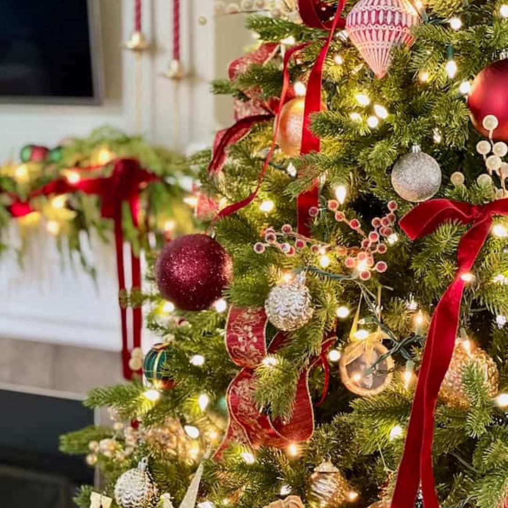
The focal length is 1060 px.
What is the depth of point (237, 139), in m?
1.69
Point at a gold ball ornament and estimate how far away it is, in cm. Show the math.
Position in the image: (457, 371)
Edge pixels: (448, 405), (481, 348)
Apparent size = √((481 - 448)² + (405 - 348)²) = 66 px
Real size ≈ 8.4 cm
Depth = focal length × real size / apparent size = 1060 × 8.4 / 66 = 134.9 cm
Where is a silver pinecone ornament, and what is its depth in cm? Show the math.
Position in the image: (289, 304)
Edge pixels: (279, 329), (302, 272)
Apparent size = √((302 - 279)² + (329 - 272)²) = 61 px
Real size ≈ 8.2 cm
Depth = focal length × real size / apparent size = 1060 × 8.2 / 61 = 142.5 cm
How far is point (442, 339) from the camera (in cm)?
128.3
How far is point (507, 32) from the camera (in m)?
1.36
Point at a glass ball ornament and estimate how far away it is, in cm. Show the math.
Position in the image: (193, 272)
Edge pixels: (165, 298), (220, 245)
Apparent size = √((220 - 165)² + (298 - 245)²) = 76 px
Real size ≈ 11.3 cm
Depth = focal length × real size / apparent size = 1060 × 11.3 / 76 = 157.6 cm
